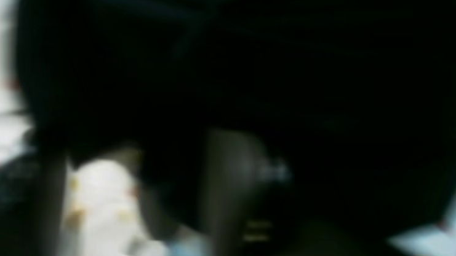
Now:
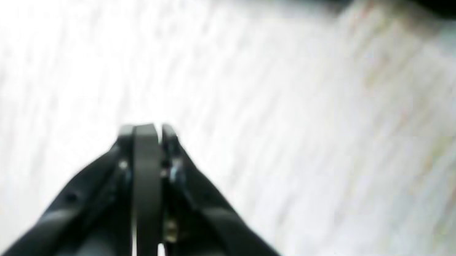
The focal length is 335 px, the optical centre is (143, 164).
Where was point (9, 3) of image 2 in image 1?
out of view
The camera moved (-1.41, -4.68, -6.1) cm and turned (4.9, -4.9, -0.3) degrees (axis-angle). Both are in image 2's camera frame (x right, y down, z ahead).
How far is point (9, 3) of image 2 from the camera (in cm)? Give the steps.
Same point in image 1: out of view, so can't triangulate
Depth by eye ≈ 31.0 cm
